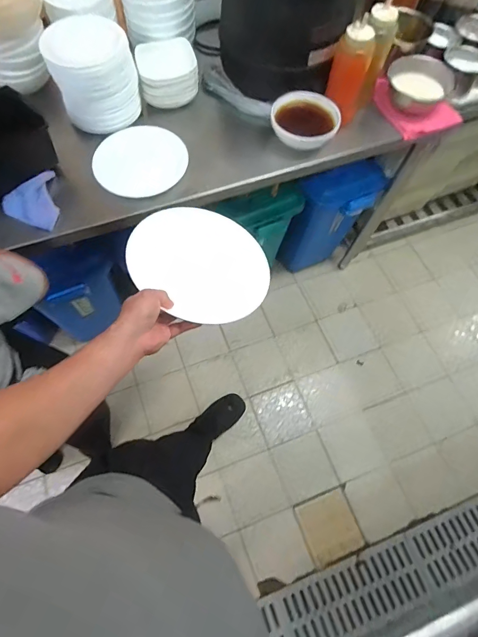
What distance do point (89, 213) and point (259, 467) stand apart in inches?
47.07

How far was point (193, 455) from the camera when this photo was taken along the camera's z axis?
139.0cm

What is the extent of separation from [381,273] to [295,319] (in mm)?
527

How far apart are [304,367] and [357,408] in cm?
27.8

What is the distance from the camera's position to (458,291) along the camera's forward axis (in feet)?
7.068

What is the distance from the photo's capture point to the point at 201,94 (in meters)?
1.085

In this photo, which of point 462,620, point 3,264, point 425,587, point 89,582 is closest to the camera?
point 89,582

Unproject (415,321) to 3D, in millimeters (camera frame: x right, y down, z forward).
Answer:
(810, 8, 1824)

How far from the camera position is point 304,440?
166.3cm

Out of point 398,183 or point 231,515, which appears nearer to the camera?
point 398,183

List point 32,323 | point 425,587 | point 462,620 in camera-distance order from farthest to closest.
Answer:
point 425,587, point 32,323, point 462,620

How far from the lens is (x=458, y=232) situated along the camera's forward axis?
7.048ft

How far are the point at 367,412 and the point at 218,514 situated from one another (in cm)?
74.7

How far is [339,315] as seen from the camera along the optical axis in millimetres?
1865

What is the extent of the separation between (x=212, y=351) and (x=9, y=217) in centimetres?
107.5

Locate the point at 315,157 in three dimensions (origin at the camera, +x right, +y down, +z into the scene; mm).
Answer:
(207, -445, 1028)

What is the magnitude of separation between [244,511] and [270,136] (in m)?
1.372

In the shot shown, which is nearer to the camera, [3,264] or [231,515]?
[3,264]

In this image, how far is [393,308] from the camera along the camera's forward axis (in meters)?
1.838

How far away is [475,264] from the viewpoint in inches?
85.94

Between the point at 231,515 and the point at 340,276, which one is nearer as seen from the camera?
the point at 231,515

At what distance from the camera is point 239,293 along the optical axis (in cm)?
67.8

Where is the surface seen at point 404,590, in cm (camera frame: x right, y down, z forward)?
(59.2, 97.7, 149.3)
